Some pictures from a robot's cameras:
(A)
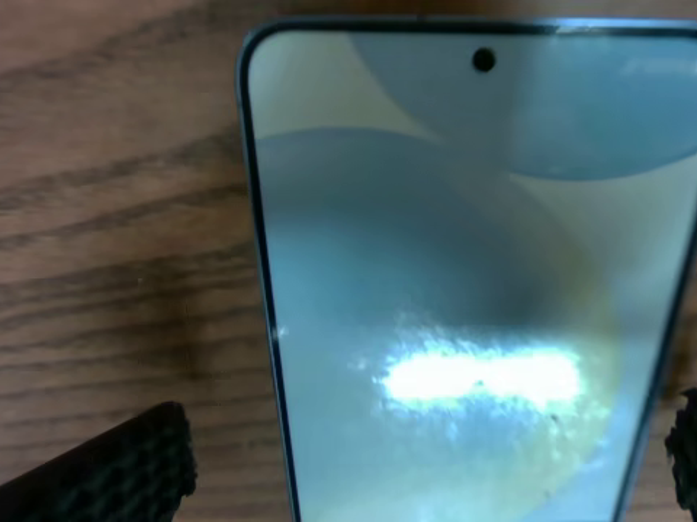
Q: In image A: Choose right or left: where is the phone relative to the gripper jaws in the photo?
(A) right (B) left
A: A
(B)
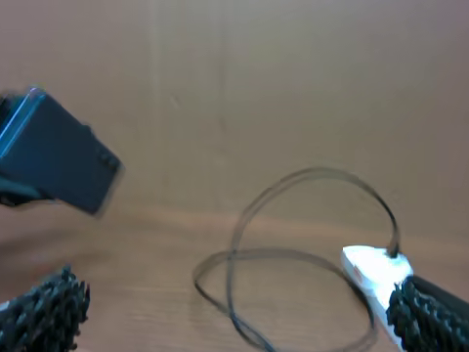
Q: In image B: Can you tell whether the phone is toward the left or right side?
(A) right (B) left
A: B
